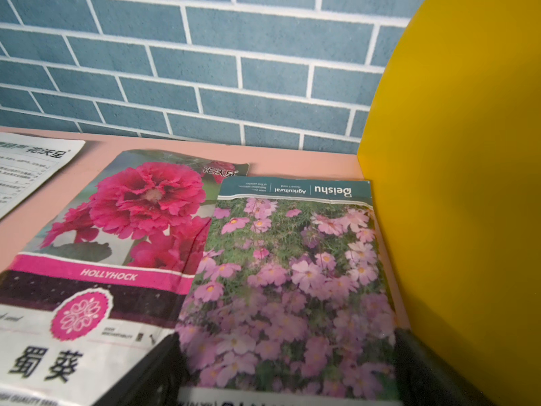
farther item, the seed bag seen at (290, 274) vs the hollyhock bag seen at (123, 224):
The hollyhock bag.
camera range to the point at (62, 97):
39.8 cm.
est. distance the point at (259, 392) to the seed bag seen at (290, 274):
4.9 cm.
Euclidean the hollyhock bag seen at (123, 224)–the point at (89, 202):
3.6 cm.
